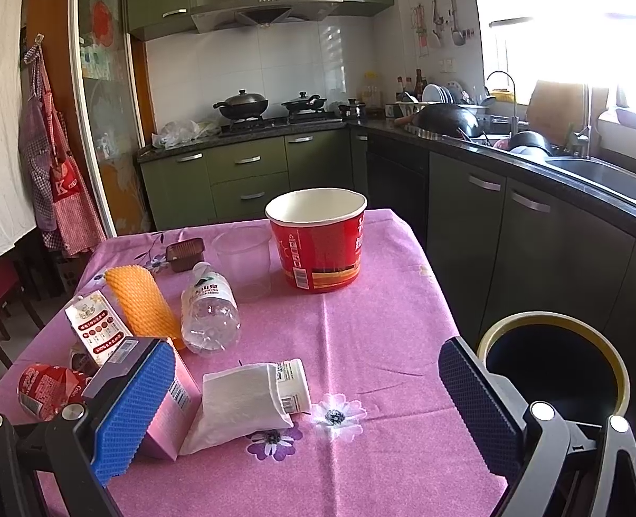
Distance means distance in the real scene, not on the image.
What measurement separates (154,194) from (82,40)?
39.70 inches

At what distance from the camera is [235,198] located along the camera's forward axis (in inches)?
72.86

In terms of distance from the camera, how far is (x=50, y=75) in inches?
33.96

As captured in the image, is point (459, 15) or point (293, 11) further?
point (293, 11)

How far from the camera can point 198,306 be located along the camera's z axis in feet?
1.012

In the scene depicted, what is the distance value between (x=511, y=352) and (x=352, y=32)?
2.417 m

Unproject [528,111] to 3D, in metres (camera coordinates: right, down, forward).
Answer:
(0.885, -0.604, 1.041)

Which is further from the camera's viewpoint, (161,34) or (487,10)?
(161,34)

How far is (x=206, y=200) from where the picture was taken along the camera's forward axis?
181.7 centimetres

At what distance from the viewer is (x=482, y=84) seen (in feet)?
4.279

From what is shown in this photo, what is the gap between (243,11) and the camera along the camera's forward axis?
5.029ft

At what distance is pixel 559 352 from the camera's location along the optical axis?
373 mm

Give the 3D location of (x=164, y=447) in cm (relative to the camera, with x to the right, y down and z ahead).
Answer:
(-11.7, 14.7, 20.1)

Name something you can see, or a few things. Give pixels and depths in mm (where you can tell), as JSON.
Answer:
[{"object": "clear plastic bottle", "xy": [211, 310]}, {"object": "small white bottle", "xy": [295, 384], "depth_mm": 239}, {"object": "red paper bucket", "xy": [319, 244], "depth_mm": 378}, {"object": "small brown tray", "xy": [186, 254], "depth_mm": 507}, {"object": "clear cup", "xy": [245, 265]}, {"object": "crushed red cola can", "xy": [45, 389], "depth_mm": 205}]

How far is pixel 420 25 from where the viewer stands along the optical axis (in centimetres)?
157.0

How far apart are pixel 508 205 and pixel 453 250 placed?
338 mm

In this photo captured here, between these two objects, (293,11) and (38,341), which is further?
(293,11)

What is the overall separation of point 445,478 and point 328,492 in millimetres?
87
